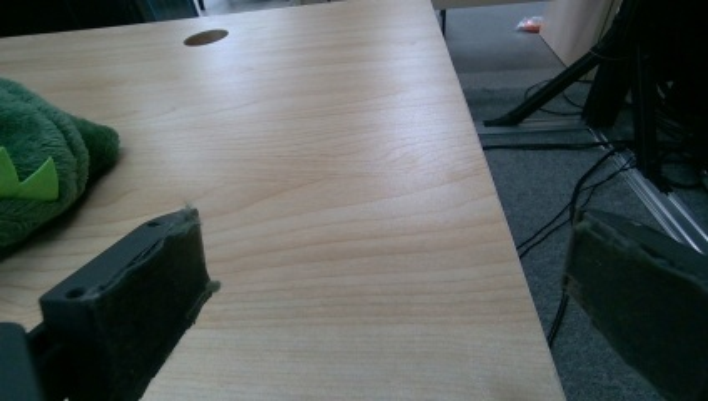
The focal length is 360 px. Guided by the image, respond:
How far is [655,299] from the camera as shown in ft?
0.209

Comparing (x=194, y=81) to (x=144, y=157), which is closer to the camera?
(x=144, y=157)

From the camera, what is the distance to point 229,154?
224 mm

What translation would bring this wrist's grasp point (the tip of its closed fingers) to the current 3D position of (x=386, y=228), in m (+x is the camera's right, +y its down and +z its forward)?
(0.006, 0.006, 0.054)

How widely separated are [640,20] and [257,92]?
1176 millimetres

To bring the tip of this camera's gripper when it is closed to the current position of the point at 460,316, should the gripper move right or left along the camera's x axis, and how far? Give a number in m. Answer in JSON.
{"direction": "right", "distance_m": 0.030}

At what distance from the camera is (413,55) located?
0.302m

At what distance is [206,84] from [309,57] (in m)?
0.092

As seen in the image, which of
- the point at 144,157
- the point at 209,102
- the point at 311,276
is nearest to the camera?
the point at 311,276

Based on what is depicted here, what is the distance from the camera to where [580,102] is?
146.0 cm

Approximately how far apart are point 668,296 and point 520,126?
4.842 feet

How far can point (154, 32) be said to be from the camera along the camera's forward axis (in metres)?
0.438

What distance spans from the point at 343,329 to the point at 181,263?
0.072 metres

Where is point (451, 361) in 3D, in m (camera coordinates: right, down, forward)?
(0.032, 0.053, 0.120)

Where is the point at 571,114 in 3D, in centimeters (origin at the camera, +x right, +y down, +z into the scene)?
(84.5, -33.1, 139.5)

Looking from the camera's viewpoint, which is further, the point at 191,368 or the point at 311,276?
the point at 311,276

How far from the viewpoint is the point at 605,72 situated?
1172 mm

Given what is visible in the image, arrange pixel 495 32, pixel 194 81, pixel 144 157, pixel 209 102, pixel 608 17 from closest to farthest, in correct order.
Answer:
pixel 144 157 → pixel 209 102 → pixel 194 81 → pixel 608 17 → pixel 495 32

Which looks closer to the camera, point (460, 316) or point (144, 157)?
point (460, 316)

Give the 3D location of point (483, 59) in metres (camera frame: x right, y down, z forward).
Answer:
(0.654, -0.708, 1.818)

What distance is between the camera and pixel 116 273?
0.200ft

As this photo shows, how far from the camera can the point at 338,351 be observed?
0.414 feet

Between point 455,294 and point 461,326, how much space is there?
1.3 centimetres

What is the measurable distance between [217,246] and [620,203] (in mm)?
1212

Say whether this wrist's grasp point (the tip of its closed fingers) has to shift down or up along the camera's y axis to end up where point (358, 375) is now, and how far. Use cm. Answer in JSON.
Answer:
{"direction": "down", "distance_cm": 5.1}

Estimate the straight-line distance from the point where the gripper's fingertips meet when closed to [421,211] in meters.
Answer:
0.063

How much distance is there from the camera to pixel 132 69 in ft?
1.158
